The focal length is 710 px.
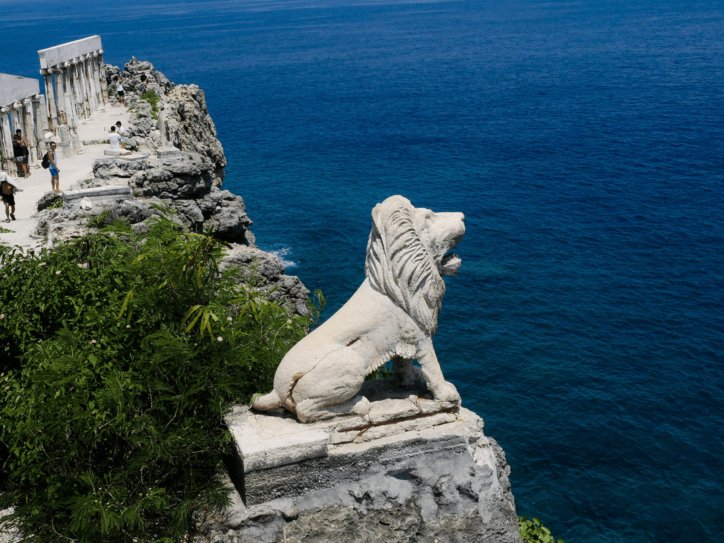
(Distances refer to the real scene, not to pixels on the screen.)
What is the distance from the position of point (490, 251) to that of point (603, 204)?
11.0m

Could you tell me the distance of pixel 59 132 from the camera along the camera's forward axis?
131 ft

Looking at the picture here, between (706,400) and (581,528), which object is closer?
(581,528)

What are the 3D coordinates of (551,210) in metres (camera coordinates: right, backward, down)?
(12.02, -44.84, -3.86)

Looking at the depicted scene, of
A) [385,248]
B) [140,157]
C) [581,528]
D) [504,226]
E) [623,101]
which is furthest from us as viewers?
[623,101]

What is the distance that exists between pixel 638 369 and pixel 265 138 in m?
46.3

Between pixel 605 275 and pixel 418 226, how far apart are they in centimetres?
2902

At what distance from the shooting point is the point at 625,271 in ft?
119

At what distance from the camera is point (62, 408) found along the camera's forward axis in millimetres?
8281

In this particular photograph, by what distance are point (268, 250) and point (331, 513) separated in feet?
104

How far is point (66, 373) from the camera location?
865 cm

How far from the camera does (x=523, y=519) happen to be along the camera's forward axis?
15.8 meters

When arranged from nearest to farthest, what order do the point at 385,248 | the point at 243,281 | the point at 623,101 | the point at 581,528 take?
the point at 385,248
the point at 243,281
the point at 581,528
the point at 623,101

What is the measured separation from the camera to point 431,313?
9.59 m

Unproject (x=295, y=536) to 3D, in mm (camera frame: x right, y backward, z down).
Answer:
(-841, -9000, 3362)

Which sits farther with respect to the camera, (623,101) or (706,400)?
(623,101)

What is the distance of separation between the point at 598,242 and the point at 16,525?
119 ft

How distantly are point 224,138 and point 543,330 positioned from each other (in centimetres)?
4463

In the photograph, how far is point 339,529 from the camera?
9.21 metres

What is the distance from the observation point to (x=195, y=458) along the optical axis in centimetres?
905

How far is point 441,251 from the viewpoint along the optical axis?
9.62m

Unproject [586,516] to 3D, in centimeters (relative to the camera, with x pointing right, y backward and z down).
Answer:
(684, -2158, 746)

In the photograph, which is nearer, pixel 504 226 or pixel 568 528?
pixel 568 528
